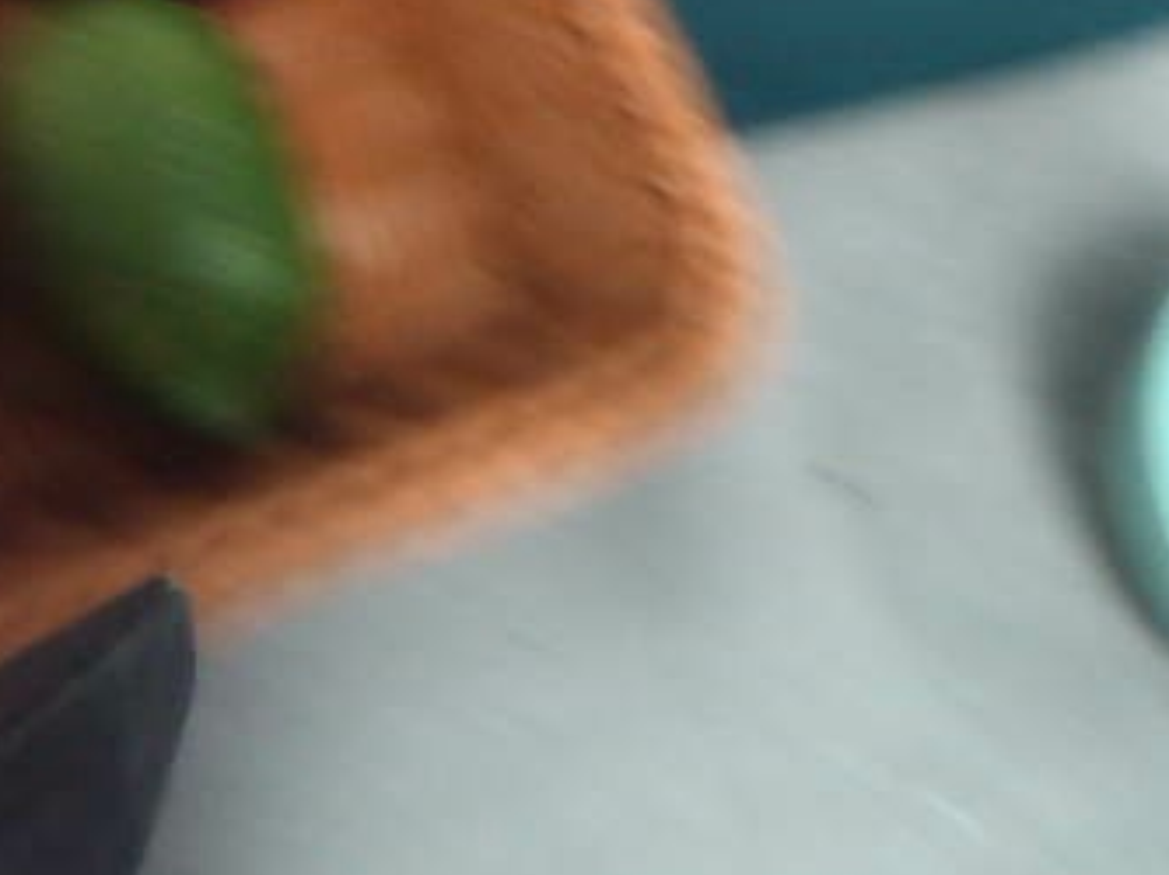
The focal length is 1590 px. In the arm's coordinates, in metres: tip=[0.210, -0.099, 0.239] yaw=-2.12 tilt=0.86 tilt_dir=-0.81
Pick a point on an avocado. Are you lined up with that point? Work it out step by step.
Avocado: at (148, 201)
Going straight down, the gripper lands at: (465, 864)
Offset right in the image ~ -0.071 m
Offset up in the image ~ 0.101 m
Image right, in the arm's axes = (cos(yaw), sin(yaw)) = (cos(-2.12), sin(-2.12)) = (-0.522, -0.853)
Image up, in the arm's axes = (-sin(yaw), cos(yaw)) = (0.853, -0.522)
Move = offset right * image right + offset up * image up = -0.071 * (-0.522, -0.853) + 0.101 * (0.853, -0.522) = (0.123, 0.008) m
New position = tip + move = (0.210, -0.099) + (0.123, 0.008) = (0.333, -0.091) m
Length of the move = sqrt(0.123**2 + 0.008**2) = 0.123 m
Lined up (within 0.02 m)? 0.123 >= 0.02, so no
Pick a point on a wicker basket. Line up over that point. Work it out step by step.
Wicker basket: at (533, 141)
Going straight down, the gripper lands at: (465, 864)
Offset right in the image ~ -0.002 m
Offset up in the image ~ 0.141 m
Image right, in the arm's axes = (cos(yaw), sin(yaw)) = (cos(-2.12), sin(-2.12)) = (-0.522, -0.853)
Image up, in the arm's axes = (-sin(yaw), cos(yaw)) = (0.853, -0.522)
Move = offset right * image right + offset up * image up = -0.002 * (-0.522, -0.853) + 0.141 * (0.853, -0.522) = (0.121, -0.072) m
New position = tip + move = (0.210, -0.099) + (0.121, -0.072) = (0.331, -0.171) m
Length of the move = sqrt(0.121**2 + (-0.072)**2) = 0.141 m
Lined up before the move (within 0.02 m)? 0.141 >= 0.02, so no
